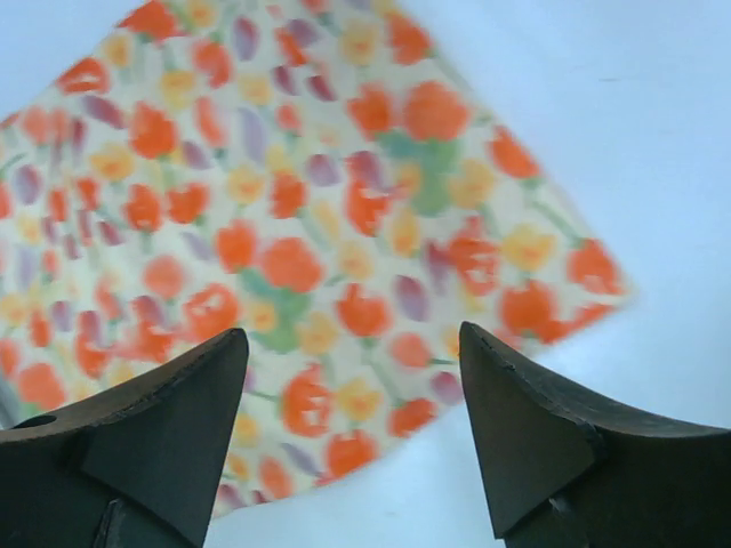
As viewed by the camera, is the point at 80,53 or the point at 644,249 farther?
the point at 80,53

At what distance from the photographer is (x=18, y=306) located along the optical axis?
14.69 inches

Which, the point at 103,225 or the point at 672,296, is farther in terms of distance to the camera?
the point at 103,225

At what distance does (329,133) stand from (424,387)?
18.1cm

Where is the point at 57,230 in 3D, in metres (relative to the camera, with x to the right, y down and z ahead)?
(-0.245, -0.035, 0.360)

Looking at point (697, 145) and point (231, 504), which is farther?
point (231, 504)

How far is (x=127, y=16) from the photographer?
0.335m

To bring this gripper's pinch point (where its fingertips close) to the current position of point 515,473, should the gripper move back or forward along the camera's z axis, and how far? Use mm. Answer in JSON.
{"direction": "back", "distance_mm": 55}

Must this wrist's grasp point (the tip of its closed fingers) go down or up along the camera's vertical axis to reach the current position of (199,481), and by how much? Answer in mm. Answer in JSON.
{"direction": "down", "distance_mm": 30}

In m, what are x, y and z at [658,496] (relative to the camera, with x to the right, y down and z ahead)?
(0.035, 0.026, 0.053)

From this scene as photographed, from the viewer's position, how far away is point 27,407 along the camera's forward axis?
367 millimetres

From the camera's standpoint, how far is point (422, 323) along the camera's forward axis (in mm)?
296

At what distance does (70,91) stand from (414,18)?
0.884 ft

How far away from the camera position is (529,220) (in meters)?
0.279

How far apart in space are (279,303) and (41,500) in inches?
10.23

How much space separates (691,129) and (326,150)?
0.220 metres

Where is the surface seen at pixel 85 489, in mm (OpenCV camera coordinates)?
(-41, 31, 65)

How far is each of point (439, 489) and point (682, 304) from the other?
190 mm

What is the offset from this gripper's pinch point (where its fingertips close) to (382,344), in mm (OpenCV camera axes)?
(18, 27, 153)

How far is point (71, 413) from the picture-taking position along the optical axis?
80 millimetres

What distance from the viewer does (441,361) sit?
29.4 cm

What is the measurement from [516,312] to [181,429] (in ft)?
0.751

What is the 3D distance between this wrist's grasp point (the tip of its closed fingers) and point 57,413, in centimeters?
8.6

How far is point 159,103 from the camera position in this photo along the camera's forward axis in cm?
33.3

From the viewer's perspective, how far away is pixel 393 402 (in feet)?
0.993
